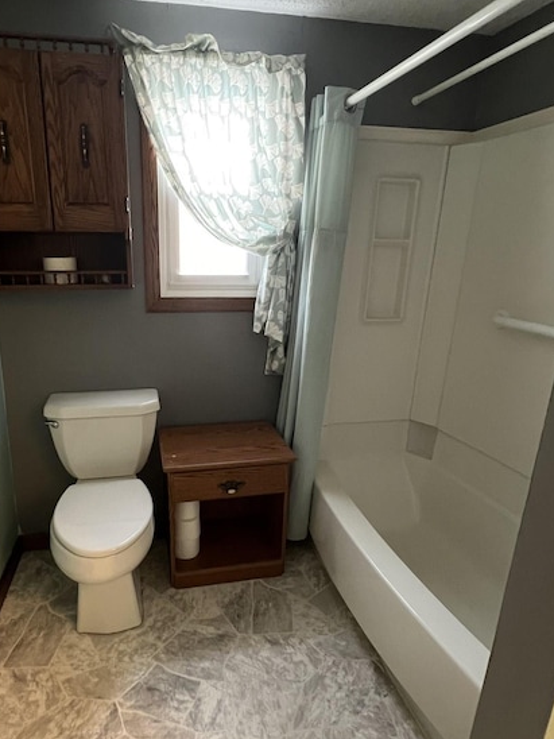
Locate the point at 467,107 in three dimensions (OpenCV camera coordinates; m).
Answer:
(0.82, -1.16, 2.29)

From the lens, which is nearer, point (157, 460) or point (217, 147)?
point (217, 147)

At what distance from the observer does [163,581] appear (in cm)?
199

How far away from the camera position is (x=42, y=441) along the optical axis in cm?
202

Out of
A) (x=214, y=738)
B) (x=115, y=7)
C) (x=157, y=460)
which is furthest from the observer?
(x=157, y=460)

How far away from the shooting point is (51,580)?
1.92 meters

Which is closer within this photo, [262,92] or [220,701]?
[220,701]

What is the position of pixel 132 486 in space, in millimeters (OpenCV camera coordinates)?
(-606, 486, 1874)

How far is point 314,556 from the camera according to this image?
7.38ft

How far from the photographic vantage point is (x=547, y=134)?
1.93m

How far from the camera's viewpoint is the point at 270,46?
195cm

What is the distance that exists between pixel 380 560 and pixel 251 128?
168 cm

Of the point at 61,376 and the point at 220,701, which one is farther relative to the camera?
the point at 61,376

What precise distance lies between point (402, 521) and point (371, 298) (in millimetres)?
1096

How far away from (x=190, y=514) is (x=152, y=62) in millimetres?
1762

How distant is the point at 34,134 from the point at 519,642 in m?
1.93

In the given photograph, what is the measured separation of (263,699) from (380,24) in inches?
102

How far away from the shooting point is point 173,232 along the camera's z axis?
2031 millimetres

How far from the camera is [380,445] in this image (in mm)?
2516

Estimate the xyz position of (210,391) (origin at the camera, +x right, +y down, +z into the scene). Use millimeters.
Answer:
(-325, 110, 2206)

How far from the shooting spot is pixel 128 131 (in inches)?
73.1

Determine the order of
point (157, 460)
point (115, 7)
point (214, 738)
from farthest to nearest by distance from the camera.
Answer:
point (157, 460)
point (115, 7)
point (214, 738)

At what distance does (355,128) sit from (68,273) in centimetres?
122
